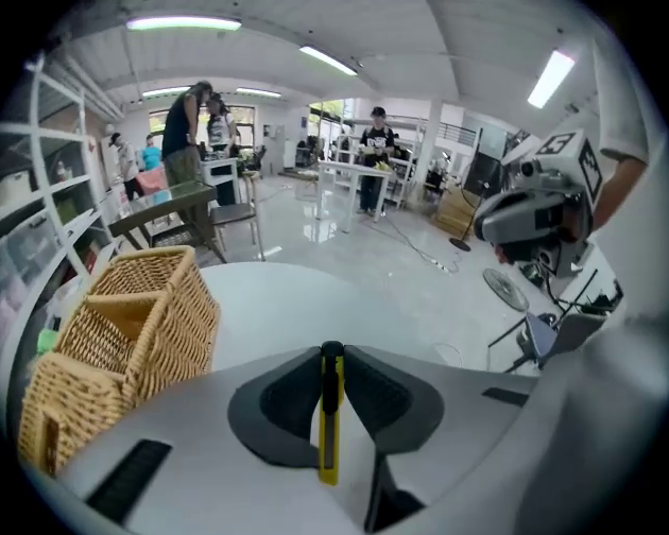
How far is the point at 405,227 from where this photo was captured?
2433 mm

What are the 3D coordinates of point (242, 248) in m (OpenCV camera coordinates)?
(-0.887, -0.183, 1.412)

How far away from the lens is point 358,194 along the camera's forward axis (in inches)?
146.66

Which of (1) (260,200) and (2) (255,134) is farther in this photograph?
(2) (255,134)

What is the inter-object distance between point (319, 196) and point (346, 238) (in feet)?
2.383

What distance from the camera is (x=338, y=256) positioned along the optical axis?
152.4 cm

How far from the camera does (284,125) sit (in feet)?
12.749

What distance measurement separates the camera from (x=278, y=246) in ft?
4.991

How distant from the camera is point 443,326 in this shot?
1010 mm

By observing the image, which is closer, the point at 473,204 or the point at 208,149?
the point at 208,149

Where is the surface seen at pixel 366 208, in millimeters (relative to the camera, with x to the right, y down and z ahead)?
(580, -1057, 2738)

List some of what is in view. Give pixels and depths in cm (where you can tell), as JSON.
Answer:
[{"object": "round white table", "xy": [293, 305], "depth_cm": 19.8}, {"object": "wicker basket", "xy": [123, 337]}, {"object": "yellow utility knife", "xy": [329, 421]}]

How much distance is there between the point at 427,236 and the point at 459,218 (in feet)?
3.061

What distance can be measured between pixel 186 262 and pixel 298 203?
9.301 feet

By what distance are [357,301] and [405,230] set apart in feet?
7.924

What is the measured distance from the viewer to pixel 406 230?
233.3 cm

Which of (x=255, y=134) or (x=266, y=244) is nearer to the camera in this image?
(x=266, y=244)

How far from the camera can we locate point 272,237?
1.653m
